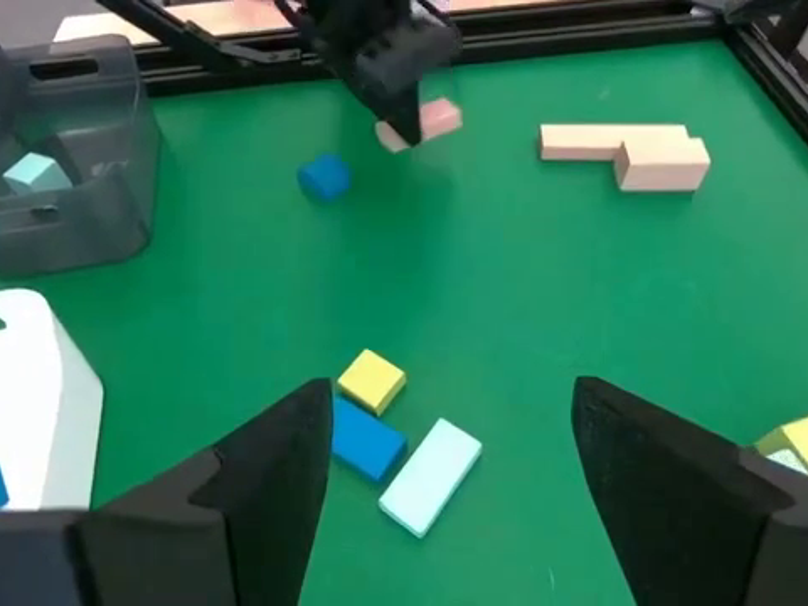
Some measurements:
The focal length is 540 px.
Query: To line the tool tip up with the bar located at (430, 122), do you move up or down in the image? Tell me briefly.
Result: Up.
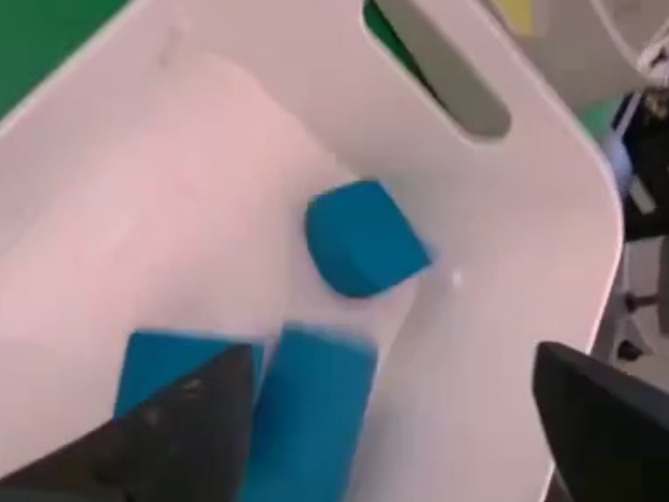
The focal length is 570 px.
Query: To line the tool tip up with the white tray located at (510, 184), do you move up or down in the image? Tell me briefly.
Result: Up.
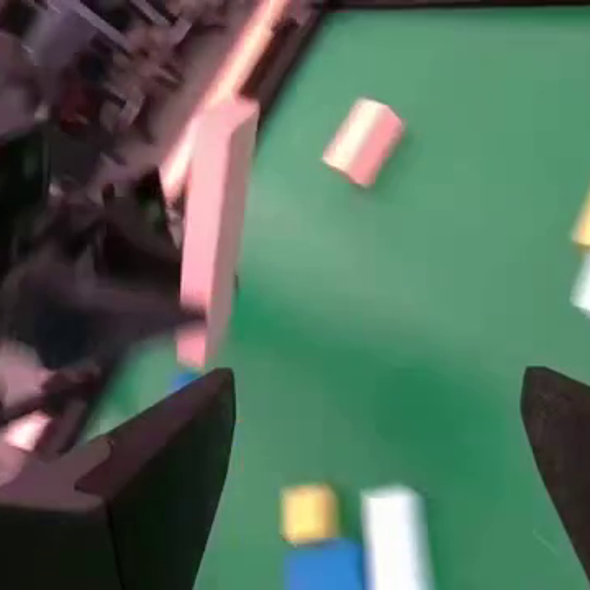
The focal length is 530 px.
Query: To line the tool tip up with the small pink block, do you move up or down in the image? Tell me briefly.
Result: Up.
